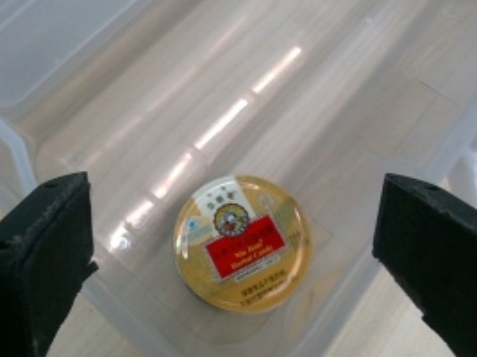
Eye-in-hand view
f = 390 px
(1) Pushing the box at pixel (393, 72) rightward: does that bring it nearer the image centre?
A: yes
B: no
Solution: B
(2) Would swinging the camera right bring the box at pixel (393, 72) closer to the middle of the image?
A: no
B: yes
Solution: B
